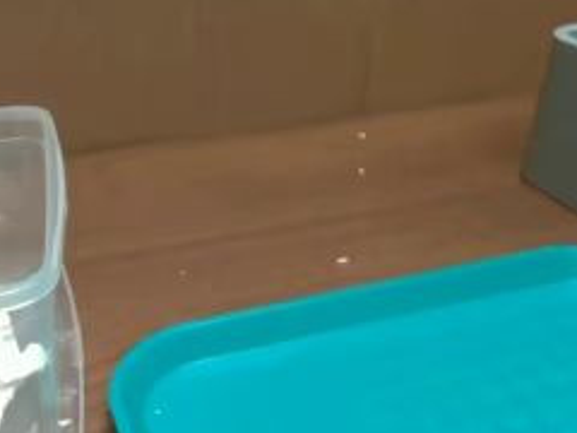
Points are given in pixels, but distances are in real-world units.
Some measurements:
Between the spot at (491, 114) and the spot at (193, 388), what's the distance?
41.9 centimetres
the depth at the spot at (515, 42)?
70.2 centimetres
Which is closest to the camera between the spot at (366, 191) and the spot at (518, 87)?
the spot at (366, 191)
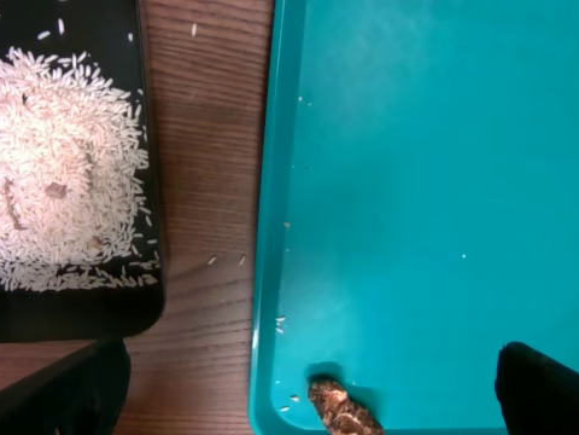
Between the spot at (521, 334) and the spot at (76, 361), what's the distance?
29.5 centimetres
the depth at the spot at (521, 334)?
27.5 centimetres
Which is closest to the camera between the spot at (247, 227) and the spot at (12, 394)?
the spot at (12, 394)
